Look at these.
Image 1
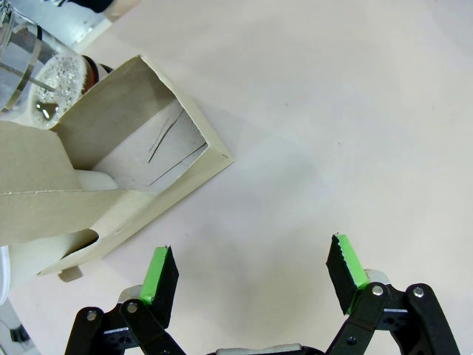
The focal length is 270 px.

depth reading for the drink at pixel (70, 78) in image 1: 0.175m
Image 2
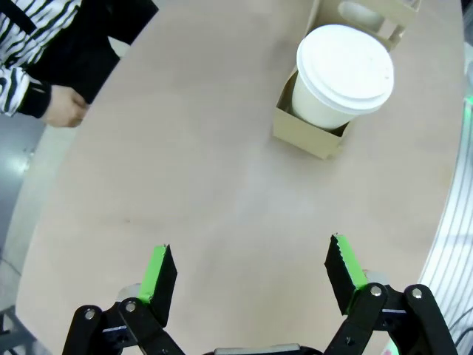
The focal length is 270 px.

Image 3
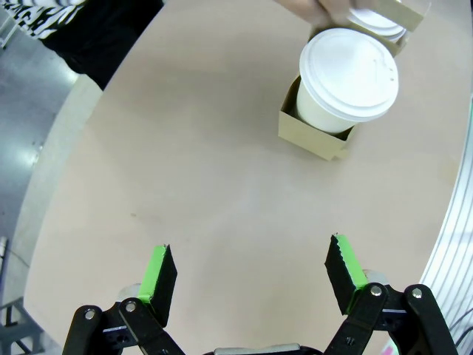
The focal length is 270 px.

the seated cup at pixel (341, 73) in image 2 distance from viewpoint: 0.210m
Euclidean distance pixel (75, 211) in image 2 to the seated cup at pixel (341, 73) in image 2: 0.426m
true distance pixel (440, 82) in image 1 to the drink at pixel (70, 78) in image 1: 0.358m
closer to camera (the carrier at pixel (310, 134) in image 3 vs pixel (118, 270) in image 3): the carrier at pixel (310, 134) in image 3
